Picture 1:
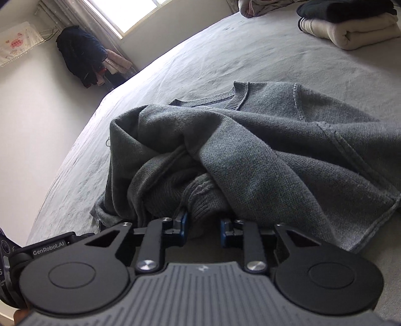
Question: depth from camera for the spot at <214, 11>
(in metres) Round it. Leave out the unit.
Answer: 1.7

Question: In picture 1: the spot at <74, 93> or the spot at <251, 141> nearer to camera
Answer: spot at <251, 141>

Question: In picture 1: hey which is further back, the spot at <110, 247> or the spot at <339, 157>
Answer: spot at <339, 157>

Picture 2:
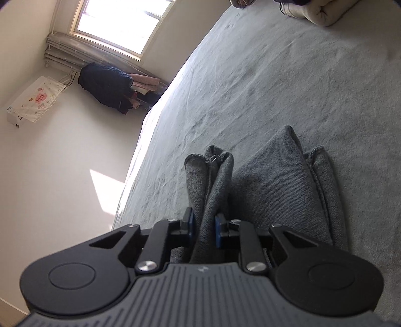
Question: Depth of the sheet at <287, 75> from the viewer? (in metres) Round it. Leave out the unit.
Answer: 0.2

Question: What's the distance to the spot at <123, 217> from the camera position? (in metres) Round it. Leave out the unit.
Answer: 0.9

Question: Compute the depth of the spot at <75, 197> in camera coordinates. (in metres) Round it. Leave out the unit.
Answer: 1.6

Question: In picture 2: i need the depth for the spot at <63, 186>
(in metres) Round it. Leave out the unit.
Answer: 1.5

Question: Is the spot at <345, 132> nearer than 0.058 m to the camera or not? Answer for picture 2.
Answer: Nope.

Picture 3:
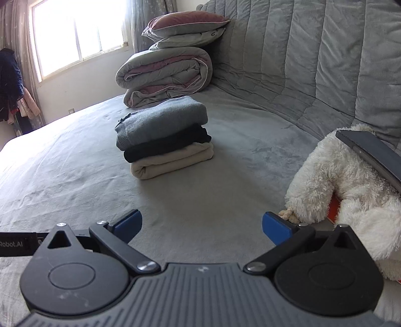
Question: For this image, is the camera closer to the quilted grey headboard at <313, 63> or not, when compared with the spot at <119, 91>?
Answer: Yep.

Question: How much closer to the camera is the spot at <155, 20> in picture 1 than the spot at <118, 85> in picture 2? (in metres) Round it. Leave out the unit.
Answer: 0.4

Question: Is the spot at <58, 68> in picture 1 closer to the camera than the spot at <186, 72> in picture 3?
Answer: Nope.

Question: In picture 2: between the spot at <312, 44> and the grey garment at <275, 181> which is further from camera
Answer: spot at <312, 44>

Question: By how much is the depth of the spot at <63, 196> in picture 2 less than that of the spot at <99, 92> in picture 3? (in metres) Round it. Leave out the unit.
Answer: 0.6

